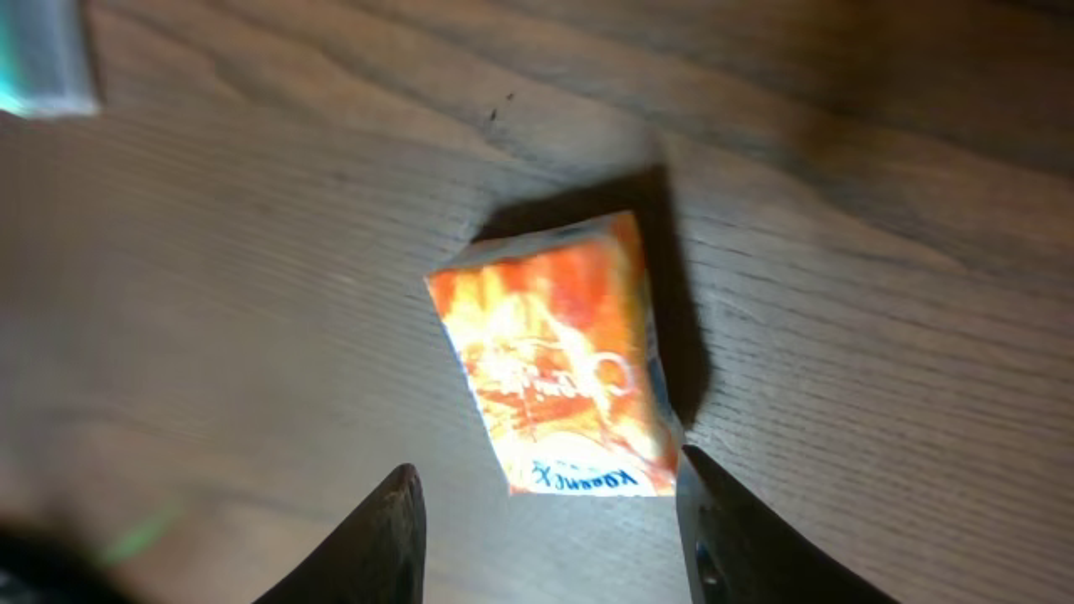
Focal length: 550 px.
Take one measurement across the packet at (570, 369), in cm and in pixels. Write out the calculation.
Real size ≈ 5.0 cm
Opposite edges: (470, 390), (657, 351)
Apparent size = sqrt((657 - 470)^2 + (390 - 351)^2) = 191 px
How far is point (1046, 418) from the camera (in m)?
0.126
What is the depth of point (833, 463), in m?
0.150
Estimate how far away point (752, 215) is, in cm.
13.1
